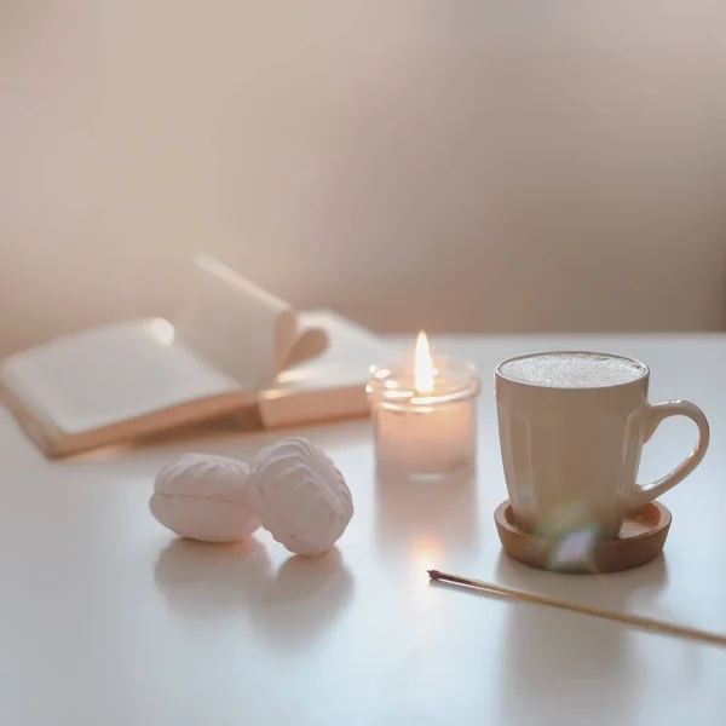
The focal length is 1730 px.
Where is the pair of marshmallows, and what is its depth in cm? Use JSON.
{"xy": [255, 497], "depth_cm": 96.1}
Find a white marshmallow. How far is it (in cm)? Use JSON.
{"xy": [299, 495], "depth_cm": 95.3}
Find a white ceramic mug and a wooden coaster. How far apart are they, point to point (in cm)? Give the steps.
White ceramic mug: at (582, 445), depth ~ 92.4 cm
Wooden coaster: at (583, 545), depth ~ 93.7 cm
Difference across the image ~ 5.4 cm
Depth difference = 93.7 - 92.4 = 1.3 cm
Total distance = sqrt(difference across the image**2 + depth difference**2) = sqrt(5.4**2 + 1.3**2) = 5.6 cm
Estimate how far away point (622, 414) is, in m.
0.925
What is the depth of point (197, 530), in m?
0.992
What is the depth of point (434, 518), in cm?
103.3
